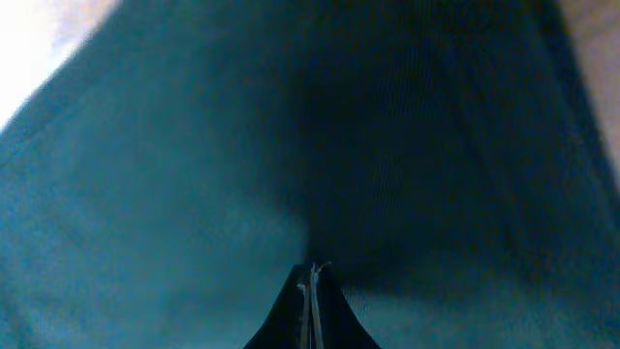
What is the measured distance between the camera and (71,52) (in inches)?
4.70

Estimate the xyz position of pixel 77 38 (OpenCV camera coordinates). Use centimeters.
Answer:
(-8.6, -5.0, 11.6)

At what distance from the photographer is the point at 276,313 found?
0.210 feet

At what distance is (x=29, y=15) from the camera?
123 millimetres

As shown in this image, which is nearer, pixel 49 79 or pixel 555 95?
pixel 555 95

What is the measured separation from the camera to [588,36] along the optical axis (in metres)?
0.06

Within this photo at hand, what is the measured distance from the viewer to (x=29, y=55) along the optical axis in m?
0.13

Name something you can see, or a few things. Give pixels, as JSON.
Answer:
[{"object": "cloth", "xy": [194, 174]}]

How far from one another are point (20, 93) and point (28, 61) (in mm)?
17

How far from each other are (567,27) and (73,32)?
15.2 centimetres

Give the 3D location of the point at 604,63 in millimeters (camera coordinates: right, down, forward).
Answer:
(59, -22, 62)

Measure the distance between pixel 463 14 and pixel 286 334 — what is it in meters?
0.08

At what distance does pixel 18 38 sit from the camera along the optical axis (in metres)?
0.13

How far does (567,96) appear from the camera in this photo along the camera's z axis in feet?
0.22

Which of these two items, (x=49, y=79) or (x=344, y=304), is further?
(x=49, y=79)

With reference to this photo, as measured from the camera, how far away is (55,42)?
12.1 cm
